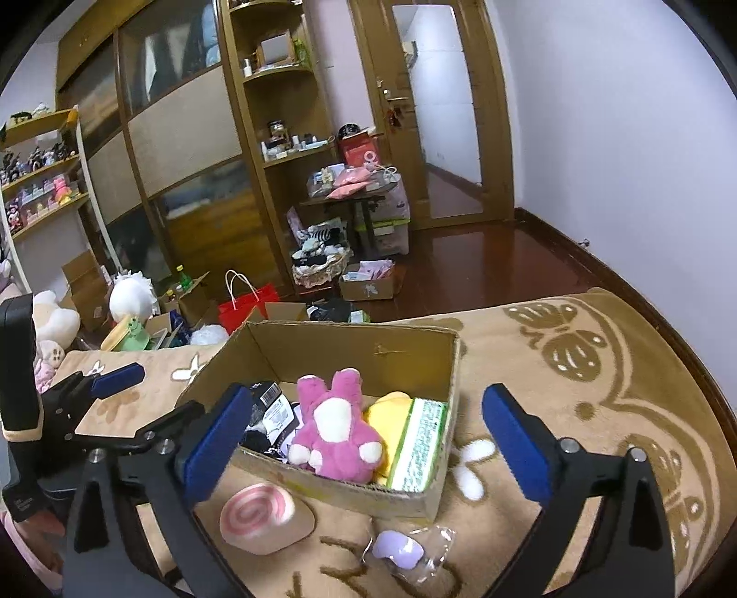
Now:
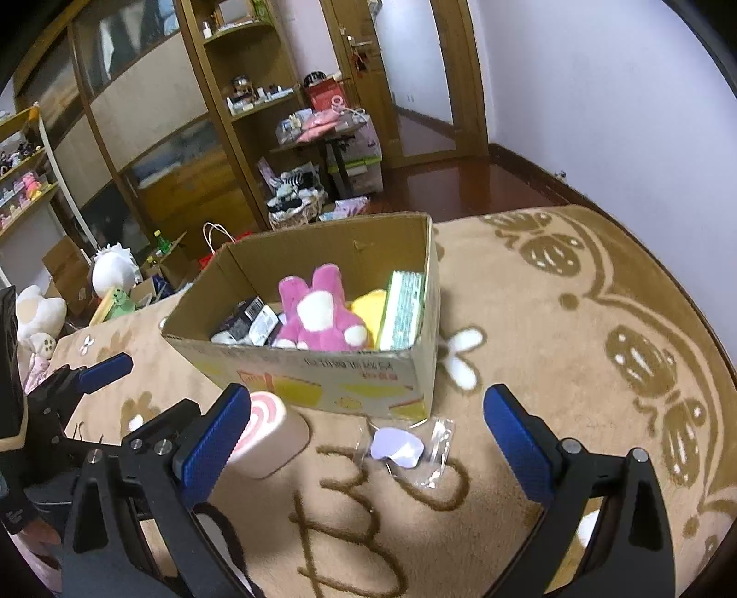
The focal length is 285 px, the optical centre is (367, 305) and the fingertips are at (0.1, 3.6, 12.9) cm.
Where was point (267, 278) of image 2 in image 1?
[286, 360]
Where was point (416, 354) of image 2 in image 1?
[428, 496]
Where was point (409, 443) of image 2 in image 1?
[410, 547]
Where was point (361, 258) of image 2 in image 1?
[383, 362]
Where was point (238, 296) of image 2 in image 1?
[255, 374]
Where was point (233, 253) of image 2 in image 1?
[254, 334]
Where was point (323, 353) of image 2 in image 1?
[337, 481]
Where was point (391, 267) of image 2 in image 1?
[414, 378]
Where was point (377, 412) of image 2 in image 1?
[383, 515]
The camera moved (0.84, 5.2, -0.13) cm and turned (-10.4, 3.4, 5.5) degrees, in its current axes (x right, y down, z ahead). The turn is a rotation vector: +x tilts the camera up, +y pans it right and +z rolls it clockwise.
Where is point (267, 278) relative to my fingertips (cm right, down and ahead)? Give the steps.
Match in image 1: (286, 360)
Lens distortion: too large to triangulate
Depth ≈ 34.1 cm
Right of the camera ≈ -12.5 cm
Down from the camera ≈ -3.4 cm
From the fingertips = (right, down, depth) − fingertips = (-12.5, -3.4, 34.1) − (0.1, 3.6, 12.9) = (-12.6, -7.0, 21.2) cm
Is that point where the fingertips would close? no
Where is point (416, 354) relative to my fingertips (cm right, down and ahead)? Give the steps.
Match in image 1: (428, 496)
Lens distortion: too large to triangulate
Depth ≈ 15.4 cm
Right of the camera = (x − centre x) × depth ÷ focal length = (416 − 367) × 15.4 ÷ 285 = 2.6 cm
Down from the camera = (y − centre y) × depth ÷ focal length = (354 − 305) × 15.4 ÷ 285 = 2.6 cm
From the fingertips = (right, down, depth) − fingertips = (2.6, 2.6, 15.4) − (0.1, 3.6, 12.9) = (2.5, -1.0, 2.5) cm
Is that point where the fingertips would close? no
